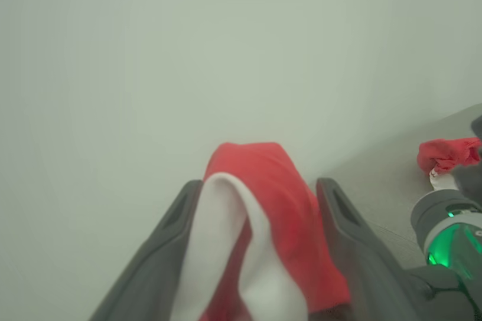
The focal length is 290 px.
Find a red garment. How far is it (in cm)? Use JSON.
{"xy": [445, 154], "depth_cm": 50.0}
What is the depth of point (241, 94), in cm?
70.1
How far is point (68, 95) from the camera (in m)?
0.495
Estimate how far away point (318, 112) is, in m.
0.876
